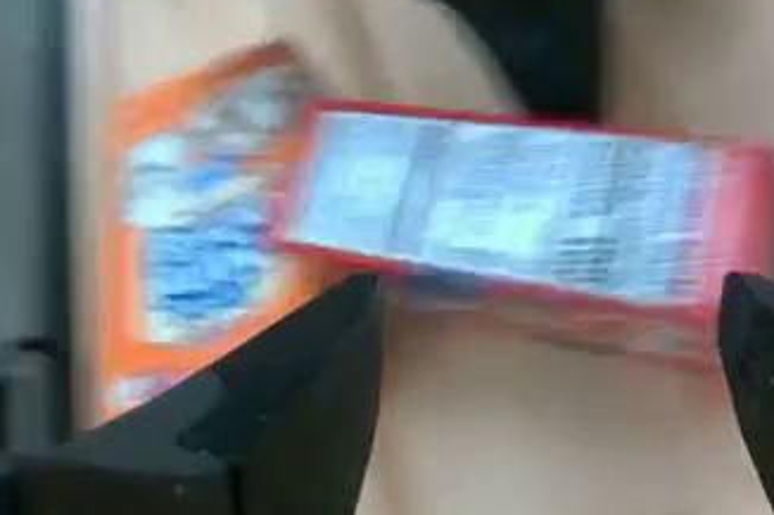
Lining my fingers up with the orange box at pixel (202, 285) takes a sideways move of 0.09 m left.
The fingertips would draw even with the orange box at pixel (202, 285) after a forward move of 0.10 m.
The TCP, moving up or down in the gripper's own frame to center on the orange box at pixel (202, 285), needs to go 0.05 m down.
